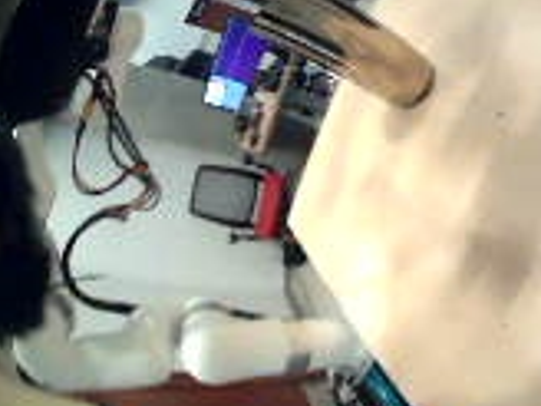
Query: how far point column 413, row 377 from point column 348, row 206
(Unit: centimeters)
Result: The distance is about 33.6 cm.
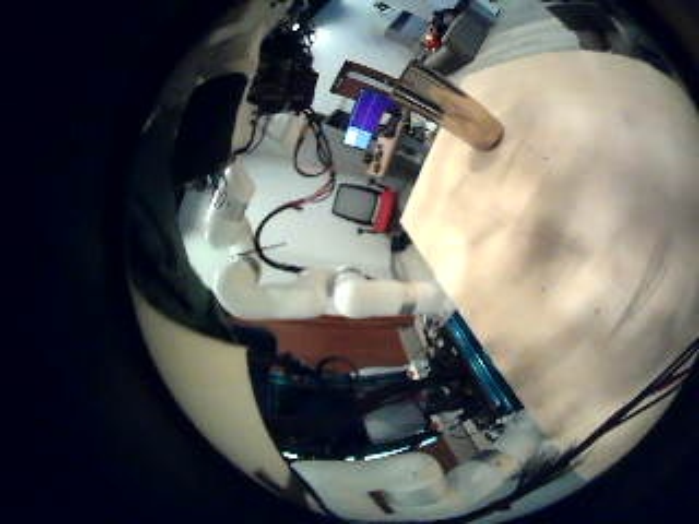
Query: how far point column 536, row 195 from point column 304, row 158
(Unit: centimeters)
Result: The distance is about 267.9 cm.
